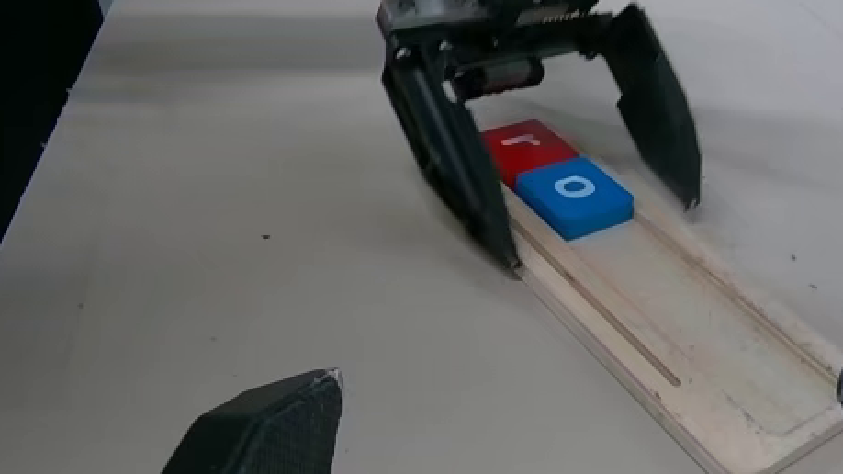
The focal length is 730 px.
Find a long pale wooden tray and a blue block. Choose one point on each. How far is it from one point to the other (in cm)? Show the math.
Long pale wooden tray: pixel (730, 372), depth ~ 20.3 cm
Blue block: pixel (579, 201), depth ~ 24.4 cm
Offset across the image ~ 6.7 cm
Depth offset = 24.4 - 20.3 = 4.1 cm
Total distance = sqrt(offset across the image**2 + depth offset**2) = sqrt(6.7**2 + 4.1**2) = 7.9 cm
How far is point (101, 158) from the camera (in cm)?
26.1
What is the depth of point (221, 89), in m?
0.302
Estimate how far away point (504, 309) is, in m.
0.215
